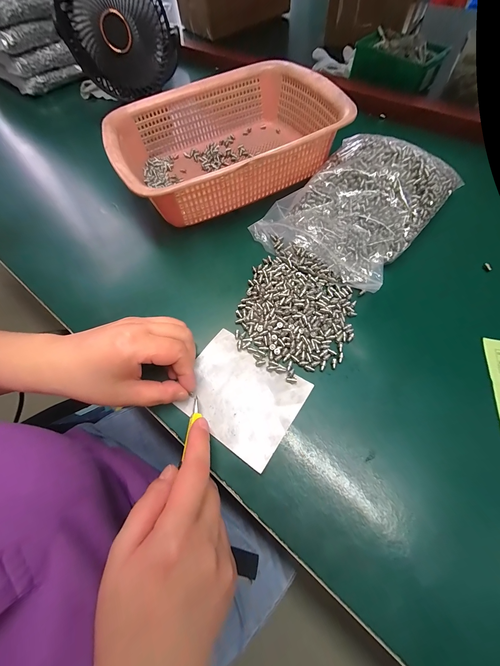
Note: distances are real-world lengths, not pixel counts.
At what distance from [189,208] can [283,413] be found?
261 millimetres

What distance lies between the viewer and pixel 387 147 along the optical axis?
29.7 centimetres

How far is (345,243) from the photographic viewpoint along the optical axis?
30.0cm

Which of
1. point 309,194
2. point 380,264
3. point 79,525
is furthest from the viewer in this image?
point 309,194

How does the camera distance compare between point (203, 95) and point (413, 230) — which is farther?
point (203, 95)

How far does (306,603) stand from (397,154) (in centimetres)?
184.3

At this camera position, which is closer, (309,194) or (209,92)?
(309,194)

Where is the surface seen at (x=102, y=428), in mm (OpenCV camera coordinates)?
(-235, 153, 396)

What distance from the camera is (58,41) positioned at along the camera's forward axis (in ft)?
1.724

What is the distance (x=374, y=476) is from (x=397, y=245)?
762 millimetres

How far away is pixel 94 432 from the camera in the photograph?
0.388m

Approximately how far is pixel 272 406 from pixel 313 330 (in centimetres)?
8.7

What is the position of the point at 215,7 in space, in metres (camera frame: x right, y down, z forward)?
(-0.086, -0.815, 0.619)

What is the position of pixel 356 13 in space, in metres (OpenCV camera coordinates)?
(0.236, -0.711, 0.550)

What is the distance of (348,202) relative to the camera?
30.6 cm

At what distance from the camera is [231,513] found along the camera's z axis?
36.1 cm

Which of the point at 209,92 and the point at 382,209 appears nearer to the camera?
the point at 382,209

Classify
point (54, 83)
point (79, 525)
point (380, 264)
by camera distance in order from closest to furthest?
point (79, 525), point (380, 264), point (54, 83)

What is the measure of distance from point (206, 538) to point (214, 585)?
0.077 feet

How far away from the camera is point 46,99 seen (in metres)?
0.559

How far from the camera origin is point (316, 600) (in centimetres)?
124.4

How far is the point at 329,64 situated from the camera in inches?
20.28

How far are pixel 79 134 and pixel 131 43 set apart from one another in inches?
13.90
